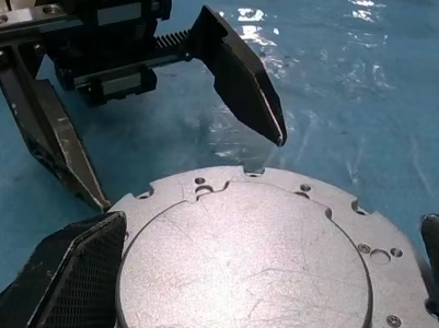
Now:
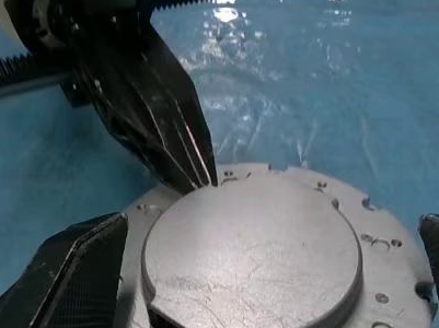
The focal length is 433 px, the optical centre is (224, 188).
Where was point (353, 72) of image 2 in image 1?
[399, 92]
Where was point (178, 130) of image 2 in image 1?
moved
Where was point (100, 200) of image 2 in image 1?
hidden
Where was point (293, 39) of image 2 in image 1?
[336, 58]
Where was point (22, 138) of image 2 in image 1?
hidden
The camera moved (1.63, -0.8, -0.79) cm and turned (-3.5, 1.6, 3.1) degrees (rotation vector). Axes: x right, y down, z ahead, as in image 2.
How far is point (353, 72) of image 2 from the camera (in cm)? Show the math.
Same point in image 1: (399, 92)
Lens distortion: small
Without the rotation = (399, 92) rotated by (3.5, -1.6, -3.1) degrees = (382, 56)
Shift in x = 382 - 353 = 29 px
Pixels from centre = 382 - 224 = 158 px
Depth = (focal length * move right - pixels from centre * move ahead) / shift = (433 * 1.63 - 158 * (-0.79)) / 29 = (705.79 - (-124.82)) / 29 = 830.61 / 29 = 28.6 cm
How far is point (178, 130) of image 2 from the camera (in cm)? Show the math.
Same point in image 1: it moved, so can't triangulate
Depth by eye ≈ 13.6 cm
